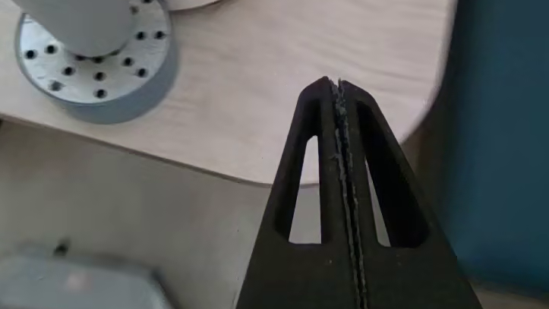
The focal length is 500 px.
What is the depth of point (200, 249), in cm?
104.3
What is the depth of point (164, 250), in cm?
104.0
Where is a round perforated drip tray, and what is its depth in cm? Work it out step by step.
Pixel: (109, 86)
Endpoints: (35, 85), (171, 25)
Apparent span = √((171 - 35)² + (85 - 25)²) = 149 px
True span ≈ 11.0 cm
Depth = focal length × true span / apparent span = 500 × 11.0 / 149 = 36.9 cm
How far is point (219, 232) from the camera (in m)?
1.05
